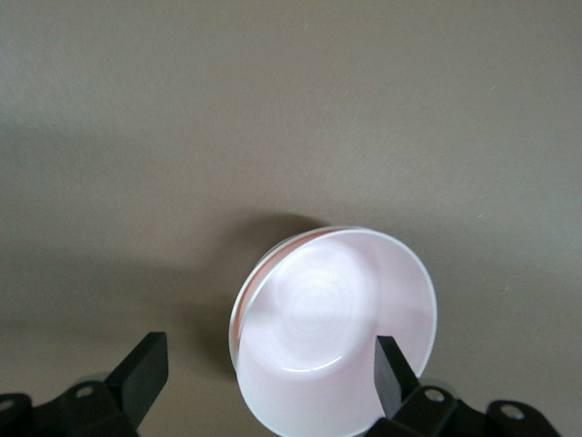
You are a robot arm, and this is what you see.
<question>What's the z-distance of pixel (121, 150) from the camera?</question>
<answer>196 millimeters.</answer>
<question>How far off is pixel (384, 186) from pixel (366, 43)?</question>
<answer>91 millimeters.</answer>
<question>Please verify whether the lens is less than 600 millimeters from pixel (532, 306). (Y/N)</question>
<answer>Y.</answer>
<question>Work out which of pixel (113, 89) and pixel (384, 186) is closer to the camera.</question>
<answer>Pixel (113, 89).</answer>
